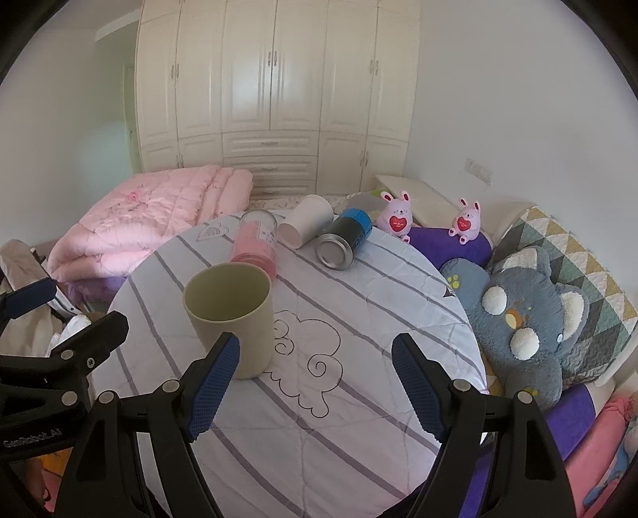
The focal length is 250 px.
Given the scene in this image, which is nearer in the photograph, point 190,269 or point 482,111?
point 190,269

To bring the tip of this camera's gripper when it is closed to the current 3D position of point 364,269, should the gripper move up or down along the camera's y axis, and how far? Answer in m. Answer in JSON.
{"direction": "up", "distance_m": 0.041}

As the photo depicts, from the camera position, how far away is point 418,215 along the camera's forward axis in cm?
116.4

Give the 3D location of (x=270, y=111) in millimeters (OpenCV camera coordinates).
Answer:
(-342, -1253, 1593)

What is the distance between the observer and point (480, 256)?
30.50 inches

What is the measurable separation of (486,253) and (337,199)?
1117 mm

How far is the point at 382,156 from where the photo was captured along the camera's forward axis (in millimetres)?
1909

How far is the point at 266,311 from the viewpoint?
192mm

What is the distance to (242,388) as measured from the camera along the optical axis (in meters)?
0.222

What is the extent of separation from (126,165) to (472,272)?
3.890 meters

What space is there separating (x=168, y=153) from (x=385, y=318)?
2162 mm

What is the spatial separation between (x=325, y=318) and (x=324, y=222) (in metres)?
0.197

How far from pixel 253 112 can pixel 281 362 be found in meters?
1.938

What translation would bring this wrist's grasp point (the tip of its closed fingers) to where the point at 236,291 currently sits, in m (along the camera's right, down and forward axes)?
(-0.077, -0.018, 0.103)

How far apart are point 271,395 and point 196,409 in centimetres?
17.5

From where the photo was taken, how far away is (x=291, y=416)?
0.204 meters

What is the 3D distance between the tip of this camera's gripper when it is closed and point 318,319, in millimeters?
175

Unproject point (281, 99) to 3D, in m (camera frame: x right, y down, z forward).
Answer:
(-0.250, -1.336, 1.538)

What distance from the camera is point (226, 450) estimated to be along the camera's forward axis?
6.63 inches

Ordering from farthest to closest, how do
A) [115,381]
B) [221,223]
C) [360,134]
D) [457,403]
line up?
[360,134]
[221,223]
[115,381]
[457,403]

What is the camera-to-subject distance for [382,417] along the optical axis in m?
0.204

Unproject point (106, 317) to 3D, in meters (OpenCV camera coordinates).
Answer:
(-0.106, 0.023, 0.091)

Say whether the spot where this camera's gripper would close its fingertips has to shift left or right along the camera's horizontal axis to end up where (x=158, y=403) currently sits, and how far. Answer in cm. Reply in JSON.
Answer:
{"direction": "left", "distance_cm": 5.1}

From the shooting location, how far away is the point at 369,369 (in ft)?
0.819

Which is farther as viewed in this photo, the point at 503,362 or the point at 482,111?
the point at 482,111

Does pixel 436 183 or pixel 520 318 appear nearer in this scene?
pixel 520 318

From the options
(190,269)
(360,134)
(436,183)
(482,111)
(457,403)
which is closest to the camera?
(457,403)
